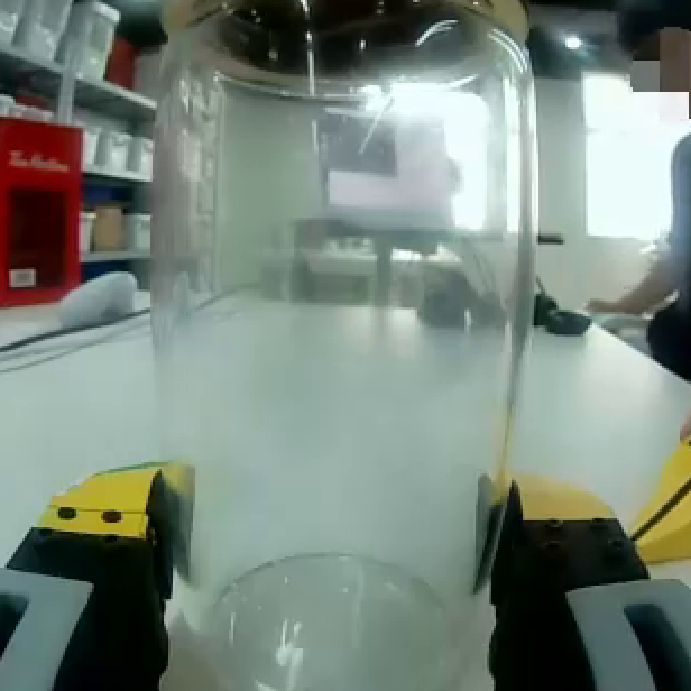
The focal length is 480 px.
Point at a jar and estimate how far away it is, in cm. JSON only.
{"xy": [344, 189], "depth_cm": 6.8}
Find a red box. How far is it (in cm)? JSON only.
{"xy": [16, 171], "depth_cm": 53.8}
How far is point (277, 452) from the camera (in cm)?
7.2
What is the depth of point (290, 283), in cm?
6.9
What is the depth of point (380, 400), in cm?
7.0
